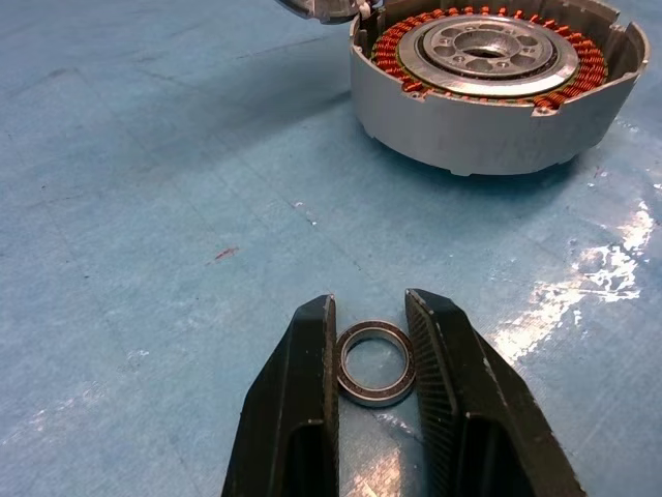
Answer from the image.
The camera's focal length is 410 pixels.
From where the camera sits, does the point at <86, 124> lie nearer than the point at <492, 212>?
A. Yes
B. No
B. No
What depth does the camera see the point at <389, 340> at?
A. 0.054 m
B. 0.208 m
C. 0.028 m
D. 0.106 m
D. 0.106 m
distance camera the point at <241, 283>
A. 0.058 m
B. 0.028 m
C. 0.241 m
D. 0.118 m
D. 0.118 m
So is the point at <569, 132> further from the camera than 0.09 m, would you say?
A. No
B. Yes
B. Yes
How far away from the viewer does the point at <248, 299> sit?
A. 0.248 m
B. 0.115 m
B. 0.115 m
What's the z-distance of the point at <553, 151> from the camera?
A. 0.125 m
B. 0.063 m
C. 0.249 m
A. 0.125 m
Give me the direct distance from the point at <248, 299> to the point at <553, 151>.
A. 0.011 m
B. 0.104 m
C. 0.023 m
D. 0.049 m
B. 0.104 m
